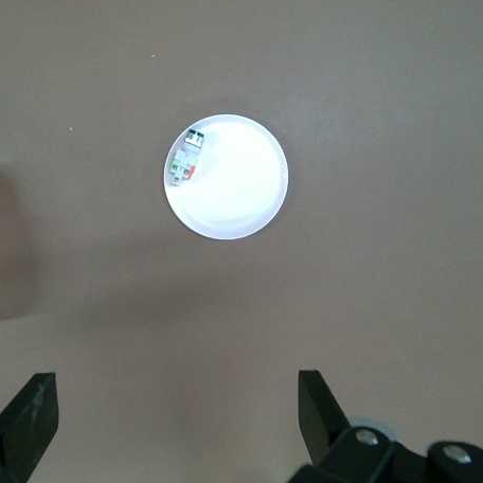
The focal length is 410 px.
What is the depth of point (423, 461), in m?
0.10
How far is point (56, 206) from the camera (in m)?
0.65
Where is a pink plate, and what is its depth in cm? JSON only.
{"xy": [239, 197], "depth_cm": 62.3}
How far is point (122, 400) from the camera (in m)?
0.69
